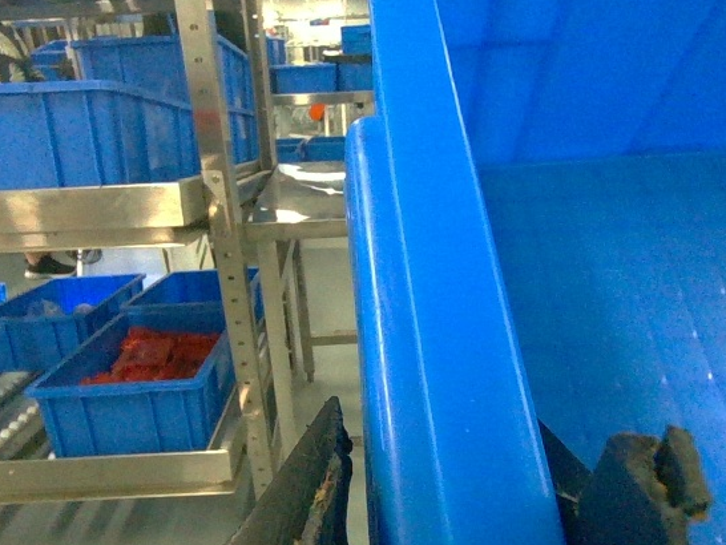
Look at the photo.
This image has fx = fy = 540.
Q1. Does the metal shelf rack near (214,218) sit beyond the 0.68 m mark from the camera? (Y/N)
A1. Y

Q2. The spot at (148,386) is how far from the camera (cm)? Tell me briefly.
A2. The spot at (148,386) appears at a camera distance of 109.4 cm.

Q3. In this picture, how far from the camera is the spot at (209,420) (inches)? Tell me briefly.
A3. The estimated depth of the spot at (209,420) from the camera is 45.4 in.

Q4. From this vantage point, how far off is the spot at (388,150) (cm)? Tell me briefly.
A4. The spot at (388,150) lies at roughly 9.6 cm from the camera.

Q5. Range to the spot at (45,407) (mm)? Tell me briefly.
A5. In this image, the depth of the spot at (45,407) is roughly 1088 mm.

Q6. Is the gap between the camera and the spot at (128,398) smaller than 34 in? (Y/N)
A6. N

